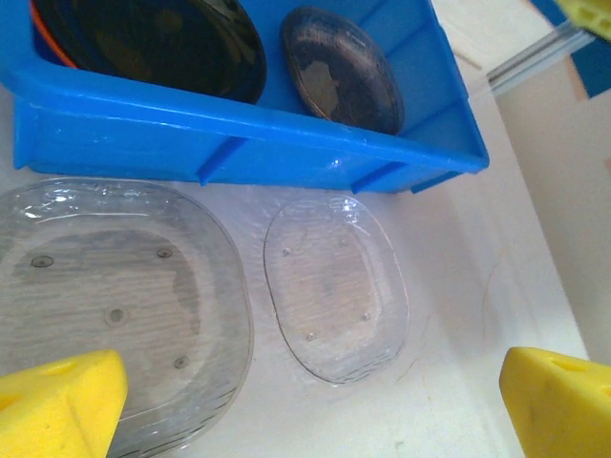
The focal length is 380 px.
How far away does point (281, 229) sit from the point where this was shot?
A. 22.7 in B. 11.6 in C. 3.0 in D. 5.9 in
B. 11.6 in
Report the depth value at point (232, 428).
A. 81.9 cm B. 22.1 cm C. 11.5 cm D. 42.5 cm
B. 22.1 cm
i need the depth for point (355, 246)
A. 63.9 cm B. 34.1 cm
B. 34.1 cm
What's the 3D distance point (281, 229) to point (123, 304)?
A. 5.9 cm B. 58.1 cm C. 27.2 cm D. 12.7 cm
D. 12.7 cm
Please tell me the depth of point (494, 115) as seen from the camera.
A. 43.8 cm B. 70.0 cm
B. 70.0 cm
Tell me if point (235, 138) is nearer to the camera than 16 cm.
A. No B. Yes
A. No
